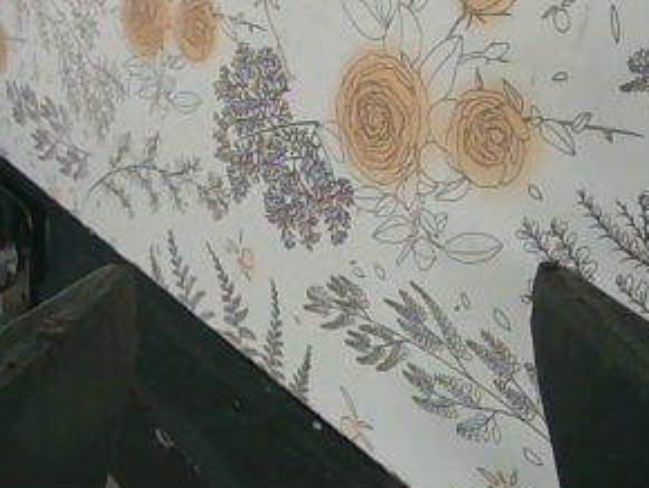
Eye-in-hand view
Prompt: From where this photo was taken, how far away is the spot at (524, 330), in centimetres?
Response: Roughly 23 cm.

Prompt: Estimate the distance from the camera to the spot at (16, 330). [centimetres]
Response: Roughly 11 cm.

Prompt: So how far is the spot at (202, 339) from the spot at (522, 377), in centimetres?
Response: Roughly 16 cm.

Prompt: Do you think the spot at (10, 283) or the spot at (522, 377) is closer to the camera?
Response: The spot at (522, 377).

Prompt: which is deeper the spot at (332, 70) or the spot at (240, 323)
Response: The spot at (240, 323).

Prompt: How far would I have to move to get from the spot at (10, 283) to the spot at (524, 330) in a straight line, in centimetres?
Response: Roughly 37 cm.

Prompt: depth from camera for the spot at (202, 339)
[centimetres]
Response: Roughly 36 cm.

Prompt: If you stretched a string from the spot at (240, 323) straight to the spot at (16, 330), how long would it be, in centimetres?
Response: Roughly 23 cm.

